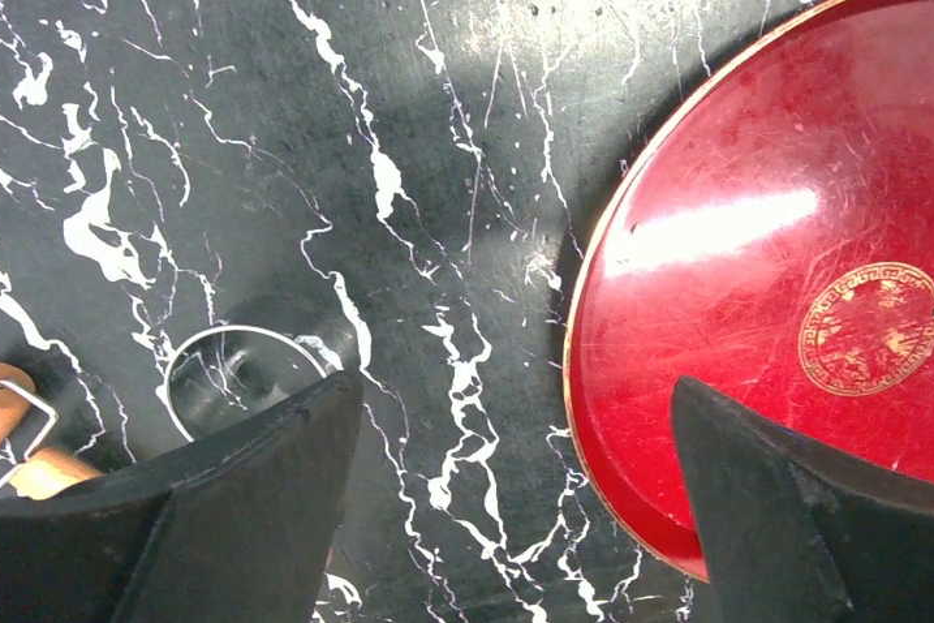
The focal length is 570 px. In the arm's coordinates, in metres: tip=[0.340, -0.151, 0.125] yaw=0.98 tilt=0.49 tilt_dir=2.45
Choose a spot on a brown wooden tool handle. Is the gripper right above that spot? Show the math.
Brown wooden tool handle: pixel (51, 469)
Where the gripper would land: (503, 263)
Gap right in the picture ≈ -0.210 m
Gap up in the picture ≈ -0.091 m
Picture right, in the arm's axes = (cos(yaw), sin(yaw)) = (cos(0.98), sin(0.98)) = (0.557, 0.830)
Picture up, in the arm's axes = (-sin(yaw), cos(yaw)) = (-0.830, 0.557)
Move = gap right × picture right + gap up × picture up = -0.210 × (0.557, 0.830) + (-0.091) × (-0.830, 0.557) = (-0.041, -0.225) m
Goal = tip + move = (0.340, -0.151) + (-0.041, -0.225) = (0.299, -0.376) m
Length of the move = √((-0.041)² + (-0.225)²) = 0.229 m
Lined up (within 0.02 m)? 0.229 ≥ 0.02, so no
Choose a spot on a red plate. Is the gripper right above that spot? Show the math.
Red plate: pixel (818, 207)
Where the gripper would land: (503, 263)
Gap right in the picture ≈ 0.137 m
Gap up in the picture ≈ 0.025 m
Picture right, in the arm's axes = (cos(yaw), sin(yaw)) = (cos(0.98), sin(0.98)) = (0.557, 0.830)
Picture up, in the arm's axes = (-sin(yaw), cos(yaw)) = (-0.830, 0.557)
Move = gap right × picture right + gap up × picture up = 0.137 × (0.557, 0.830) + 0.025 × (-0.830, 0.557) = (0.056, 0.128) m
Goal = tip + move = (0.340, -0.151) + (0.056, 0.128) = (0.396, -0.023) m
Length of the move = √(0.056² + 0.128²) = 0.140 m
Lined up (within 0.02 m)? 0.140 ≥ 0.02, so no
